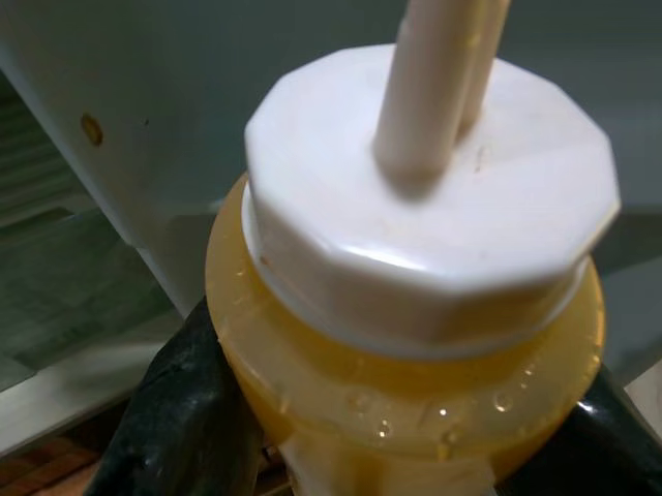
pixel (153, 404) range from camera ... 6 centimeters
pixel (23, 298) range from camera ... 47 centimeters
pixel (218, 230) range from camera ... 7 centimeters
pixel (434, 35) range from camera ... 5 centimeters
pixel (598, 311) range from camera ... 6 centimeters
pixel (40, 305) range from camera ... 49 centimeters
